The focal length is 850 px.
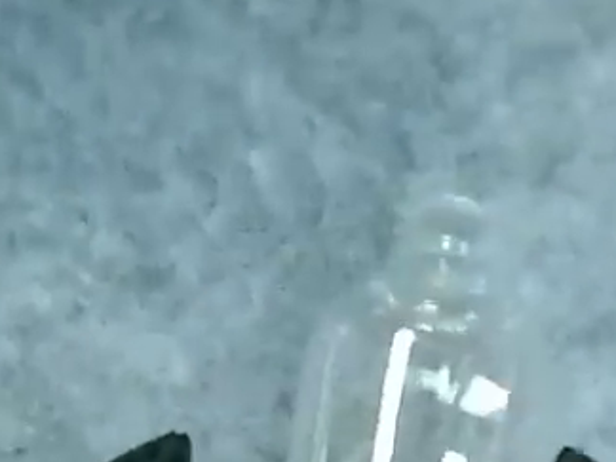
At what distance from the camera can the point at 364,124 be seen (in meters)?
0.145

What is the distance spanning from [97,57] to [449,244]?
6.7cm

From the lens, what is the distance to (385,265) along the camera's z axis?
153mm

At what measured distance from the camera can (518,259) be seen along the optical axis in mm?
154

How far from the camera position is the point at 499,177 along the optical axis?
14.9 cm

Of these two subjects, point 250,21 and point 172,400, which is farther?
point 172,400

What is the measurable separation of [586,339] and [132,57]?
0.311 feet

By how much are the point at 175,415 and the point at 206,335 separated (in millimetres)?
18

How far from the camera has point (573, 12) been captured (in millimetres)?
141

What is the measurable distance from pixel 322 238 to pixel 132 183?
0.113 ft

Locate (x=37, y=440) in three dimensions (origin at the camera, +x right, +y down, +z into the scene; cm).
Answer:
(-5.3, 4.1, 16.2)

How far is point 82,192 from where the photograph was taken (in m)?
0.147

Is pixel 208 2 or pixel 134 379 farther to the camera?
pixel 134 379

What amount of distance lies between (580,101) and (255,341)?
6.9 centimetres

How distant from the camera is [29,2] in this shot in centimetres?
13.7

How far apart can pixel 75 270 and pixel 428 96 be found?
0.068 m

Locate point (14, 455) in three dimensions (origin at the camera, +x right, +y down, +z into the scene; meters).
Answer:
(-0.058, 0.044, 0.163)

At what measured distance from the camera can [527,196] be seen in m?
0.150

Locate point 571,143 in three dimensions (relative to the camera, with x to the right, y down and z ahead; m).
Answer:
(0.044, -0.014, 0.148)

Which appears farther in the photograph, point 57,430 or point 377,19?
point 57,430

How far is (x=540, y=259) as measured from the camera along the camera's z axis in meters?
0.154
